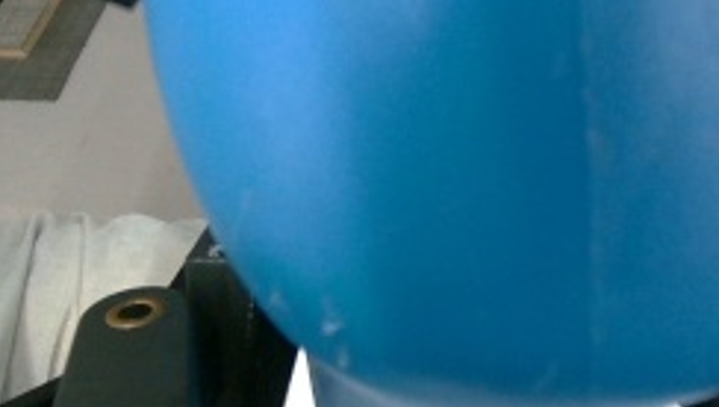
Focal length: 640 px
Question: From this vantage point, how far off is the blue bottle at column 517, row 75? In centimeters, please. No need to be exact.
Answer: Roughly 4 cm from the viewpoint.

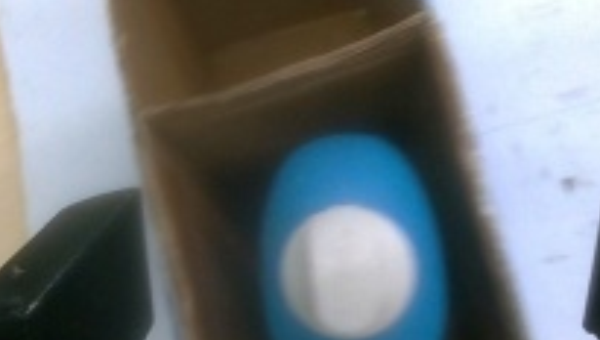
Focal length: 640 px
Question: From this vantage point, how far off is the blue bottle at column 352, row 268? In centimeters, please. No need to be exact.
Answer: Roughly 15 cm from the viewpoint.

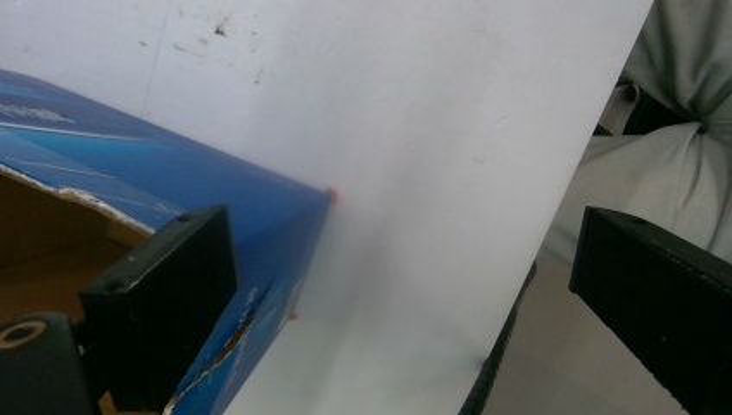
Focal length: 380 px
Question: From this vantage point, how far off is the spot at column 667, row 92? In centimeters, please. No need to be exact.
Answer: Roughly 42 cm from the viewpoint.

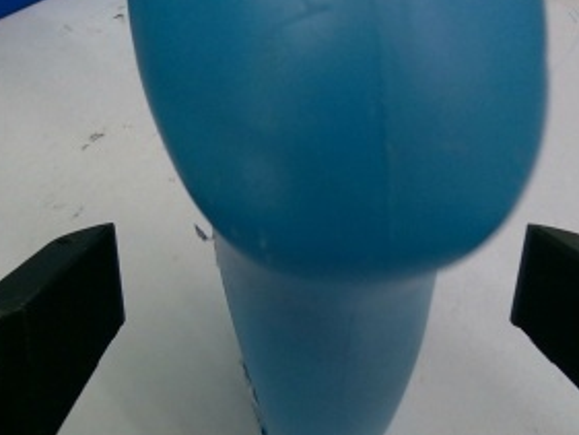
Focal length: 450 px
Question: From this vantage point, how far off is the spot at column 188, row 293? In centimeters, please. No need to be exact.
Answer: Roughly 21 cm from the viewpoint.

